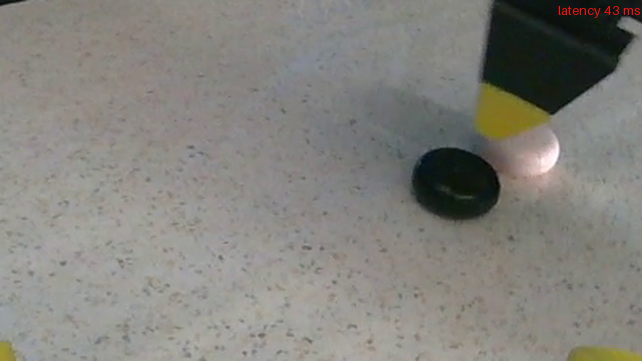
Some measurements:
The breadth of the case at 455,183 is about 1.9 inches.
